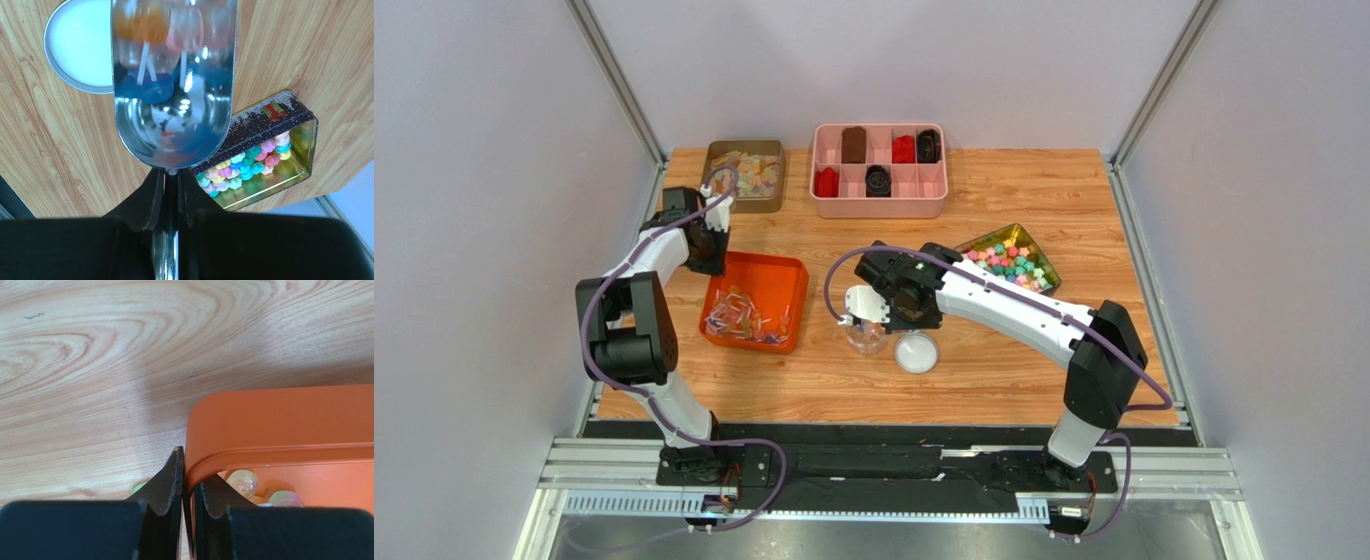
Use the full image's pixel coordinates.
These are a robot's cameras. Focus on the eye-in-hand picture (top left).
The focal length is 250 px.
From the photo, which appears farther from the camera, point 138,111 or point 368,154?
point 368,154

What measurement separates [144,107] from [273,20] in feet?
0.632

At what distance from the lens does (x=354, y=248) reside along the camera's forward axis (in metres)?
0.032

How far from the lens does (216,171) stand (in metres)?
0.383

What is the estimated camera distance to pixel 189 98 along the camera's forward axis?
111mm

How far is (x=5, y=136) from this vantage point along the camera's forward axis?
0.775 ft

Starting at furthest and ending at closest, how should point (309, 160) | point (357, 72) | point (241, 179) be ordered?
point (241, 179), point (309, 160), point (357, 72)

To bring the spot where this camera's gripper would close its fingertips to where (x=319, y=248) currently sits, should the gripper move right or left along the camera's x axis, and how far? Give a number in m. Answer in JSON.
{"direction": "right", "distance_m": 0.027}

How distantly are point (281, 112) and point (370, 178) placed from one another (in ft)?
1.557

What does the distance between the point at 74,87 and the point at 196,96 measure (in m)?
0.146

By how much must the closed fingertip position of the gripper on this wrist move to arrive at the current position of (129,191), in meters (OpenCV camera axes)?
(-0.078, 0.063, 0.234)

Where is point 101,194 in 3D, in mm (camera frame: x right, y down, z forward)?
(-128, 82, 366)

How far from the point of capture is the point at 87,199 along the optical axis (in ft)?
1.193

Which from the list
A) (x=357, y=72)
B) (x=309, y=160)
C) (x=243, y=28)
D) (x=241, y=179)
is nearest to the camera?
(x=243, y=28)

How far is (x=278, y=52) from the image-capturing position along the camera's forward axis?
0.274 m

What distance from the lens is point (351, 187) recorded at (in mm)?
676

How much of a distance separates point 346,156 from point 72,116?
541 millimetres

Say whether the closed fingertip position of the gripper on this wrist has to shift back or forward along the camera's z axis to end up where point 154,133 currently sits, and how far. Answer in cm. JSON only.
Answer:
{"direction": "back", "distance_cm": 3.7}

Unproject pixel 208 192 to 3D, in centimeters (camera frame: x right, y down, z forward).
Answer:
(3.5, 9.0, 43.2)

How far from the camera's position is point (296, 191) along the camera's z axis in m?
0.610

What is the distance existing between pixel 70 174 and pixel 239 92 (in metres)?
0.232

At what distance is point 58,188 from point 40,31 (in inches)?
8.39

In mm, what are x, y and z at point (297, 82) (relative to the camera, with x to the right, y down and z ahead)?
(136, -71, 320)

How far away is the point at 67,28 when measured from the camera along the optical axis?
18.2 cm

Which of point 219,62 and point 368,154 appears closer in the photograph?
point 219,62

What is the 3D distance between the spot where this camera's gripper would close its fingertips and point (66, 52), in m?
0.131
